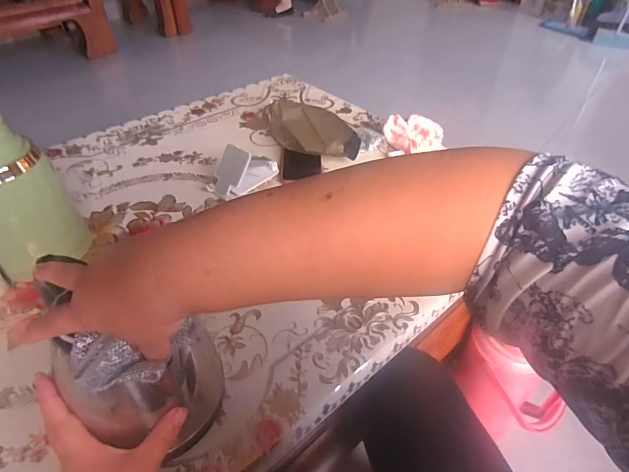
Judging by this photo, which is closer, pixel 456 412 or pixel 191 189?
pixel 456 412

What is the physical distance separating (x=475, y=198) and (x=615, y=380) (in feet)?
0.350

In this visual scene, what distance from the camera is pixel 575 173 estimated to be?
0.735 ft

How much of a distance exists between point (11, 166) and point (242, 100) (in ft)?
2.015

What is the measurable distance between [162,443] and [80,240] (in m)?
0.389

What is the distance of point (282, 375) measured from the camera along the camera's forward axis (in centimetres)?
49.5

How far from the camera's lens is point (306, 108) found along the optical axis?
872mm

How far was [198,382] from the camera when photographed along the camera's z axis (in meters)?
0.428

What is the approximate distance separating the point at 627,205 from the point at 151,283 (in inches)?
10.23

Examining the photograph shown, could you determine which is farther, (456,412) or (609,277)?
(456,412)

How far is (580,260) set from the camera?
19.9 centimetres

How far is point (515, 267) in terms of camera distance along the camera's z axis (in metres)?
0.223

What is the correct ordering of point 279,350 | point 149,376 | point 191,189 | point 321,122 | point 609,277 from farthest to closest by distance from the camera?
point 321,122, point 191,189, point 279,350, point 149,376, point 609,277

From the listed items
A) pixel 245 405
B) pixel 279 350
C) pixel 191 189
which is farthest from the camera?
pixel 191 189

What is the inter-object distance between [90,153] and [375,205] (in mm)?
798

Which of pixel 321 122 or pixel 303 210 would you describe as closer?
pixel 303 210

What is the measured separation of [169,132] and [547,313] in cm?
87.3

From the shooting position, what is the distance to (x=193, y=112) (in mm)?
986

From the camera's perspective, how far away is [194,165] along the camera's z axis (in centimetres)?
81.9

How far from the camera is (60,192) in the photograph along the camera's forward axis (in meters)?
0.583

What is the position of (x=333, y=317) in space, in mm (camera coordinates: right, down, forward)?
(26, 112, 558)

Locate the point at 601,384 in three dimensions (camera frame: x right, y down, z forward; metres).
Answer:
(0.130, 0.067, 0.185)

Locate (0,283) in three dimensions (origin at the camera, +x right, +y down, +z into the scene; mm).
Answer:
(-431, 65, 560)
